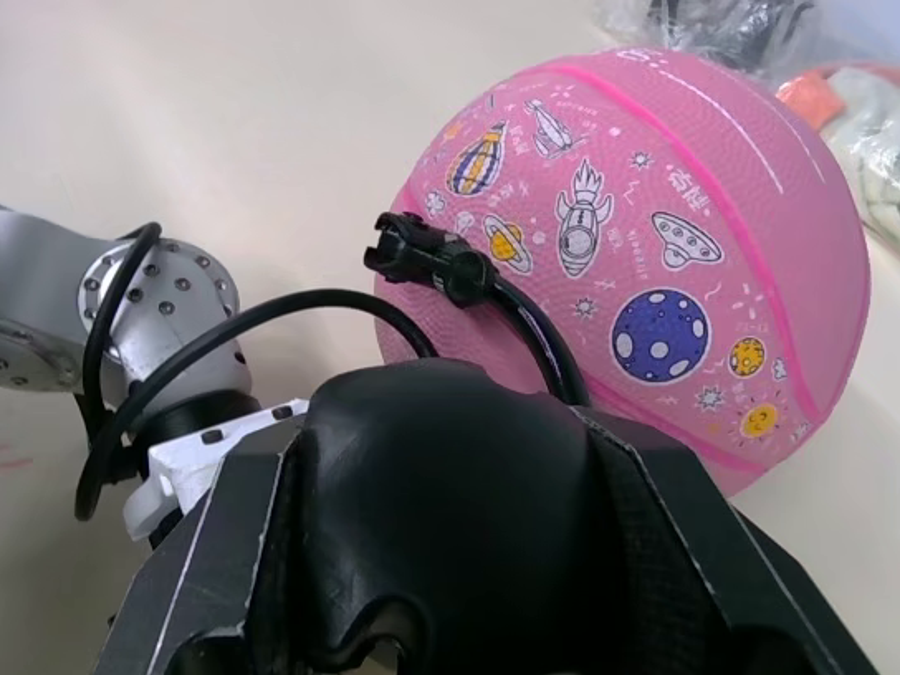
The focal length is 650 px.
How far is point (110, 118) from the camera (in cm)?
48.2
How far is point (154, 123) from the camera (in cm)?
48.2
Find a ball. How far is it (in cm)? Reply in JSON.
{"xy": [642, 248], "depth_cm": 18.6}
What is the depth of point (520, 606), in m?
0.067
